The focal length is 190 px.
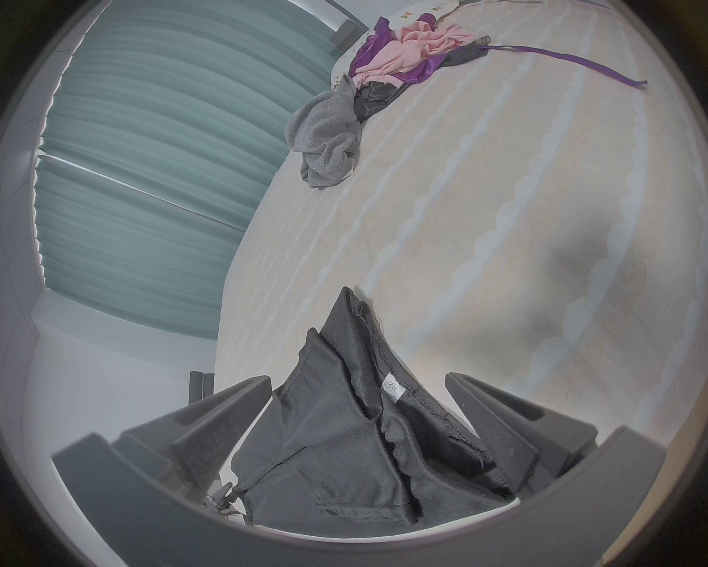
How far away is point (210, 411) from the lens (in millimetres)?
49

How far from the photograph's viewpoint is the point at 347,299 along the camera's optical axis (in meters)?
0.189

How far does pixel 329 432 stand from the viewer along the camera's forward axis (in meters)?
0.153

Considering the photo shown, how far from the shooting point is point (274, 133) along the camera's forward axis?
1.096 metres

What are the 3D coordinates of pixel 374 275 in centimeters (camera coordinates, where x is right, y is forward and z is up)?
(2.0, 19.3, 0.8)

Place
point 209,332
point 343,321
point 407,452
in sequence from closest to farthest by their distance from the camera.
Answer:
point 407,452 < point 343,321 < point 209,332

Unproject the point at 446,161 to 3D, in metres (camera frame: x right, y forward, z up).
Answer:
(0.093, 0.161, 0.123)

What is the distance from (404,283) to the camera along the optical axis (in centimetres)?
16.5

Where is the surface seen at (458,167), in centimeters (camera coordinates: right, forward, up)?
(9.8, 14.9, 10.9)

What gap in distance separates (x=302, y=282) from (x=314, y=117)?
0.303m

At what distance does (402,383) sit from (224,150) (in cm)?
165.9

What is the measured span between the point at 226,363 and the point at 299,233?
615 mm

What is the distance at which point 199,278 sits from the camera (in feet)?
5.278

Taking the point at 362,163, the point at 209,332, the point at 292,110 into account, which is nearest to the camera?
the point at 362,163

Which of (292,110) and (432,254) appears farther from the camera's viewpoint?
(292,110)

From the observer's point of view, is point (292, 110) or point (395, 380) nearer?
point (395, 380)

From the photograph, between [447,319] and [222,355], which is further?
[222,355]

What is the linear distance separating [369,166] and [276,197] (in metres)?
0.590

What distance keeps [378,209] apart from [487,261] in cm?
13.8

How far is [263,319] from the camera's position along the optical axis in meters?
0.396

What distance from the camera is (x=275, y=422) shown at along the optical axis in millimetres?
240

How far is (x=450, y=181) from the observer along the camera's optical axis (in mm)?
153

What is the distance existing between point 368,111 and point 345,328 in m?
0.418
